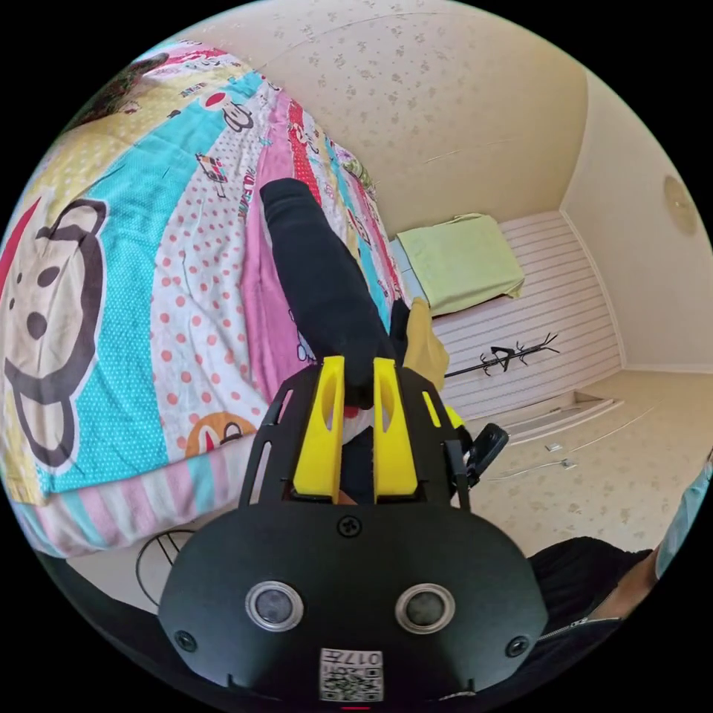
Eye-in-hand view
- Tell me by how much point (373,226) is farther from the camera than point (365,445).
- About 74 centimetres
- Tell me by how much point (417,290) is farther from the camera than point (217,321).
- About 211 centimetres
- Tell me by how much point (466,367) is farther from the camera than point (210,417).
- About 241 centimetres
